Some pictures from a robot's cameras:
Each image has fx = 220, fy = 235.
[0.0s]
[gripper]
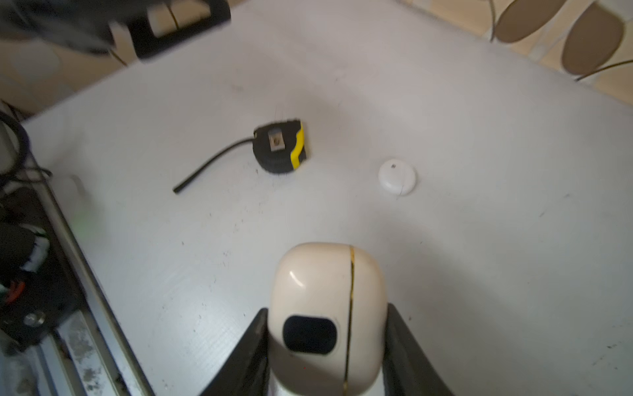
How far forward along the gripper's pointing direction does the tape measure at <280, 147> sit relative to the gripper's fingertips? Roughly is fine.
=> 22 cm.
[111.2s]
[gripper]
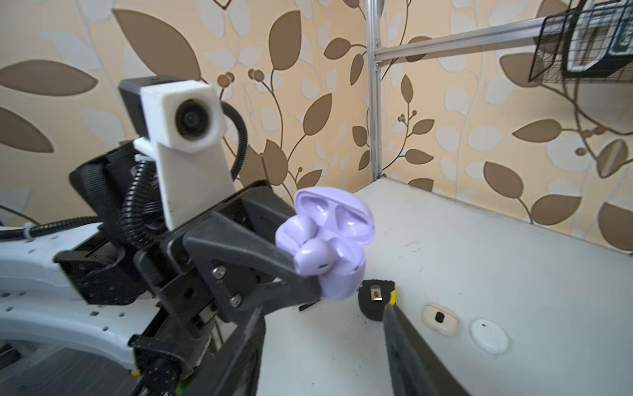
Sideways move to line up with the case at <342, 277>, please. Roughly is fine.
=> 1 cm to the right.
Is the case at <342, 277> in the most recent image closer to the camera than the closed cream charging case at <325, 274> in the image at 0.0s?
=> No.
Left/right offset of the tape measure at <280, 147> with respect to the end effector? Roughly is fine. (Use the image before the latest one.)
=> 5 cm to the left.
